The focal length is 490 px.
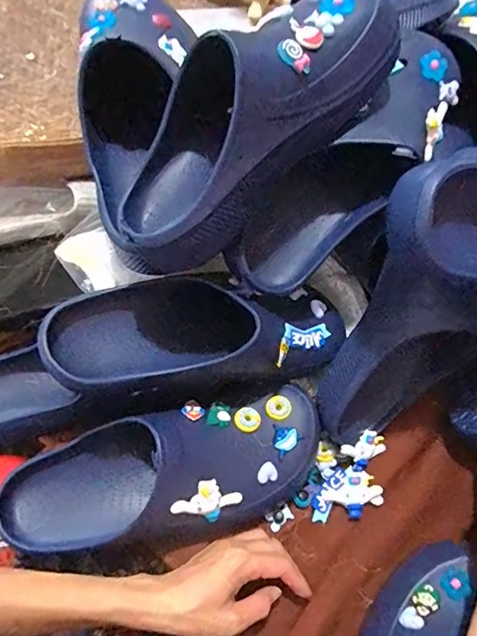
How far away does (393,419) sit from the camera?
50.4cm

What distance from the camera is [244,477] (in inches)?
17.27

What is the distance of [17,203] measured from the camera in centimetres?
55.3

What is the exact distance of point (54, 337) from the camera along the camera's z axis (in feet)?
1.351

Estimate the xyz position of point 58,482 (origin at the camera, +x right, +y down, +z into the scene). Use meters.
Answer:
(-0.171, 0.158, 0.468)

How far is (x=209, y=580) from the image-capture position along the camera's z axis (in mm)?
394

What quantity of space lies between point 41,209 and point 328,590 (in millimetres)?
497

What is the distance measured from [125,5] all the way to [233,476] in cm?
46.7

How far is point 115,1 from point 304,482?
0.517 metres

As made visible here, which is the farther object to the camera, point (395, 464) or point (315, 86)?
point (395, 464)

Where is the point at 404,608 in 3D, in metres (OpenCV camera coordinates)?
(0.145, 0.255, 0.407)

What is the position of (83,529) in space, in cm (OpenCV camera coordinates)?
(-14.3, 19.7, 45.0)

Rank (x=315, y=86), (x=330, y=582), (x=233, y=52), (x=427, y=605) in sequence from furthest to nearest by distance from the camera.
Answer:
1. (x=330, y=582)
2. (x=427, y=605)
3. (x=315, y=86)
4. (x=233, y=52)

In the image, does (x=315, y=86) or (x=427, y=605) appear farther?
(x=427, y=605)

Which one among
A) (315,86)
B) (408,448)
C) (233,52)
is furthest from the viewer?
(408,448)

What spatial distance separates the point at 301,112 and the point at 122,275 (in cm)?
21.9

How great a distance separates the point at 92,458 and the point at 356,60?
41.5 cm

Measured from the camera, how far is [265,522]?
470 millimetres

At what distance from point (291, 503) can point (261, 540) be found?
55 millimetres

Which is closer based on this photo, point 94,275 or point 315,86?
point 315,86

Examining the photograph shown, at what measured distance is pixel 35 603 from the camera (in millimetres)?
380

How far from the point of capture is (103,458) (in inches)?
18.77

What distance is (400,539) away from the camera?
0.476 metres
